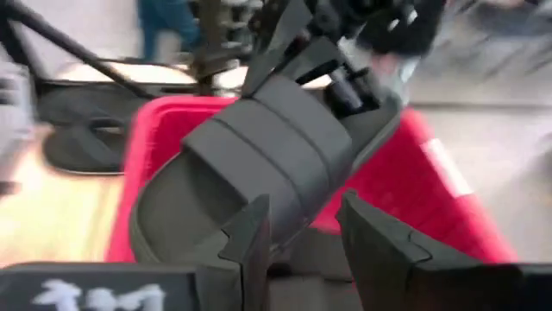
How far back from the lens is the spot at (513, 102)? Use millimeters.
2818 millimeters
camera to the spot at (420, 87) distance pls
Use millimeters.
2763 millimeters
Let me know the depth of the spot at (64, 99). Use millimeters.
591 millimeters
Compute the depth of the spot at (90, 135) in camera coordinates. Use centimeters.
55 centimeters
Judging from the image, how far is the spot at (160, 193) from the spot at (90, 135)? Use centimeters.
47 centimeters
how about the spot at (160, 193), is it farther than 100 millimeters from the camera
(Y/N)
Y
